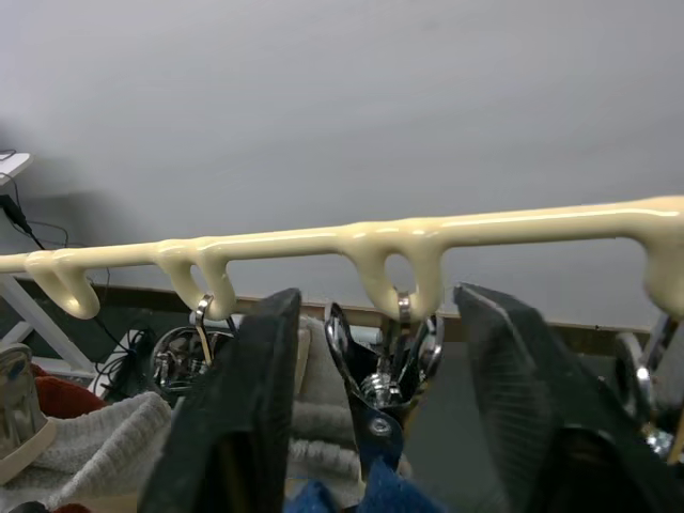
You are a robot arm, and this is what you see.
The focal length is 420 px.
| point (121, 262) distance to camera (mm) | 131 |
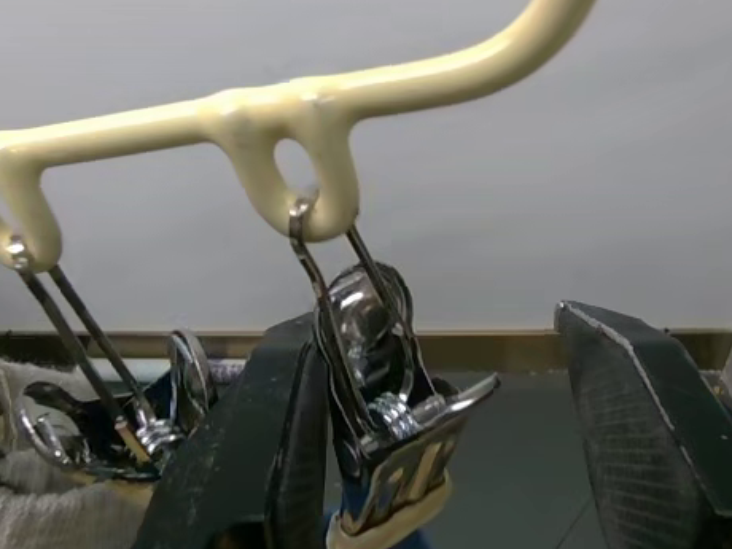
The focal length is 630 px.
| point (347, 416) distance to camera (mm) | 100 |
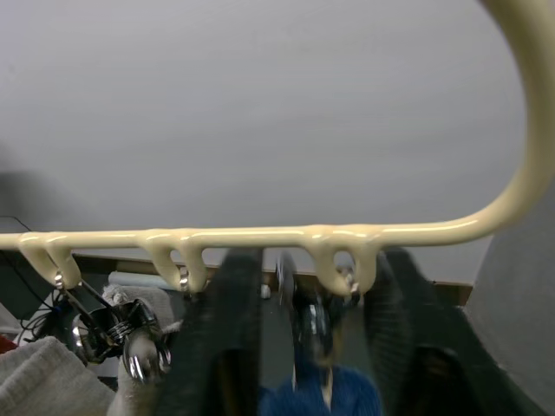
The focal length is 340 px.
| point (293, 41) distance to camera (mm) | 712 |
